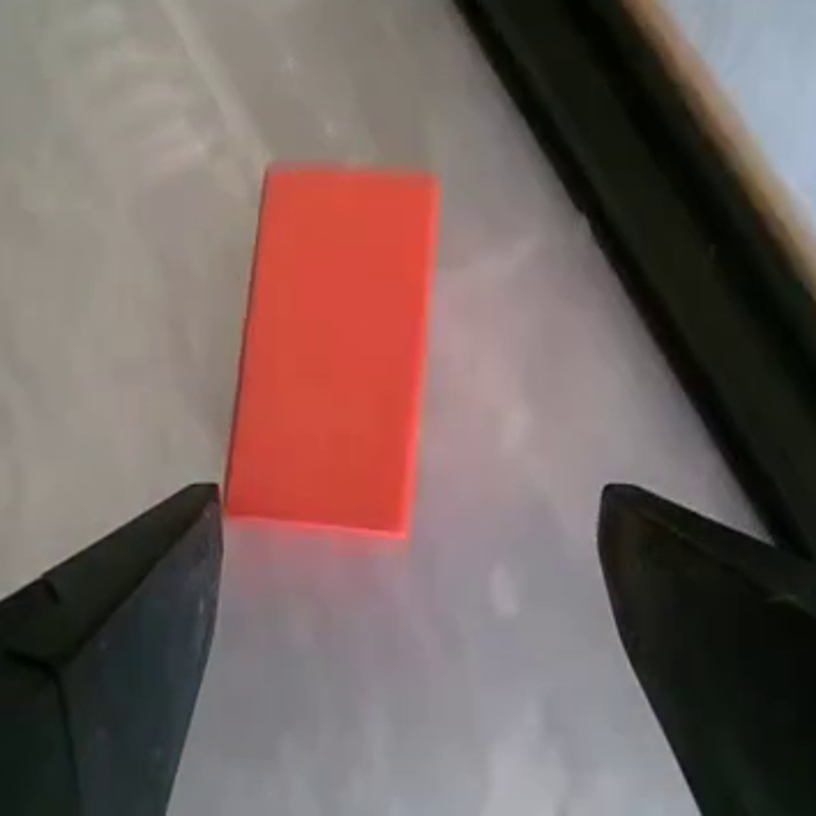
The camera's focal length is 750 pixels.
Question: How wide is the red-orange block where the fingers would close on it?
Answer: 0.028 metres

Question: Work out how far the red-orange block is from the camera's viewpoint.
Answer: 0.116 metres

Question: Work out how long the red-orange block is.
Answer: 0.057 metres

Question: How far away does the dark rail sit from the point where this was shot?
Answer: 0.123 metres

